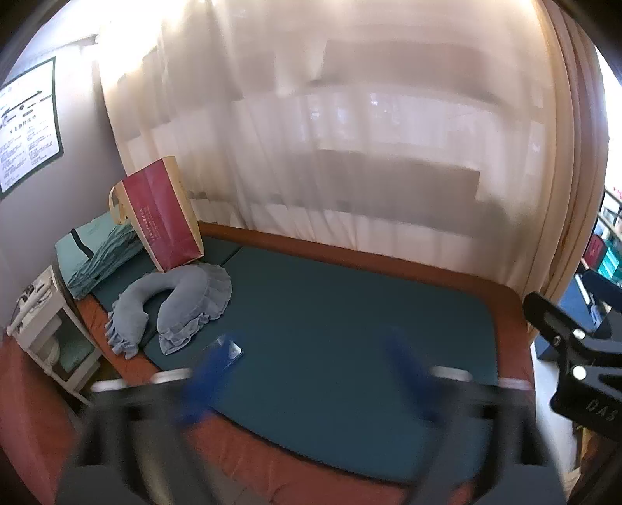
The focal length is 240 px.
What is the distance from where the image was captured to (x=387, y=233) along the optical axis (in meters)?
0.667

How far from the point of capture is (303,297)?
1.949ft

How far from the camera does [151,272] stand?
72.4 centimetres

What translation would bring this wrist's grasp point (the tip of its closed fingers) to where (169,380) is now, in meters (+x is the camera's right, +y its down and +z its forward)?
(-0.056, 0.011, -0.057)

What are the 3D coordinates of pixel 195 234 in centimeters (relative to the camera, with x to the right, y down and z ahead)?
(-35.4, -9.3, 66.9)

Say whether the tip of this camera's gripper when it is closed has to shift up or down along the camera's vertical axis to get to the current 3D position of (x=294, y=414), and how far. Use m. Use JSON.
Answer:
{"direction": "down", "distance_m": 0.231}

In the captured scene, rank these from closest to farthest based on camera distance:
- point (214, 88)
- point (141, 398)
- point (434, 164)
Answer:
1. point (141, 398)
2. point (434, 164)
3. point (214, 88)

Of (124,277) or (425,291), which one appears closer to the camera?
(425,291)

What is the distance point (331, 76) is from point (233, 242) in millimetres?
641

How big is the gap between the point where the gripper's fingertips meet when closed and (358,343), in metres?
0.382

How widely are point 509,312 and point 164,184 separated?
103.1 centimetres

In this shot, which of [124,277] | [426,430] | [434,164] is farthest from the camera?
[124,277]

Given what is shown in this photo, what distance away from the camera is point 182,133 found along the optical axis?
0.713m

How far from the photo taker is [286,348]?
479mm

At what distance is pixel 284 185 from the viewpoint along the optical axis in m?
0.705

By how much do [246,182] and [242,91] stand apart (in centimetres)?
31.5

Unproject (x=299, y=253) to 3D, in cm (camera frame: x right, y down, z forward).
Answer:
(-3.6, -3.4, 75.0)

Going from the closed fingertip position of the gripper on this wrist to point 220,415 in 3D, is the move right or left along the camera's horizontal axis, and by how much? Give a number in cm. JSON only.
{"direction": "left", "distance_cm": 17.2}

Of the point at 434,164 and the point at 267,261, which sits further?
the point at 267,261

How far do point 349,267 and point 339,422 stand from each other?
43.3 cm

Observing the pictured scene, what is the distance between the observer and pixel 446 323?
0.484m

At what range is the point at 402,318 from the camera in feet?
1.689

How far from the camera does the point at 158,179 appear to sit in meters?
0.541

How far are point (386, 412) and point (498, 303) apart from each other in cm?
45.3

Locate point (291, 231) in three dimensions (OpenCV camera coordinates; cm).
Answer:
(-6.8, -11.6, 82.1)
